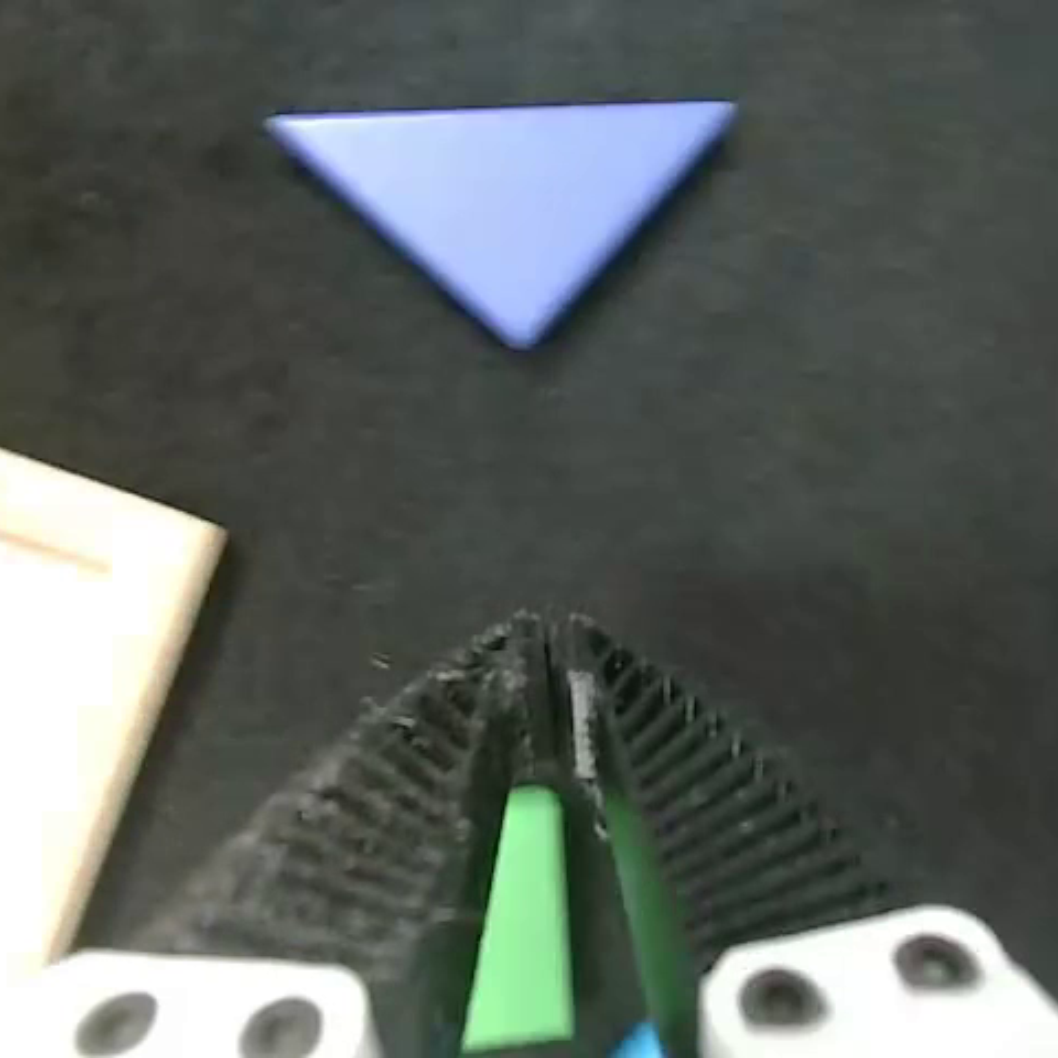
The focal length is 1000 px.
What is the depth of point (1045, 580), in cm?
16.7
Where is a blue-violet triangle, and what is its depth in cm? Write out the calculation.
Pixel: (514, 186)
Edges: (500, 109), (507, 345)
Apparent size = √((507 − 500)² + (345 − 109)²) = 236 px
Physical size ≈ 3.4 cm
Distance = focal length × physical size ÷ apparent size = 1000 × 3.4 ÷ 236 = 14.4 cm
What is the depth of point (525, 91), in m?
0.156
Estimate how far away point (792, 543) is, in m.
0.162
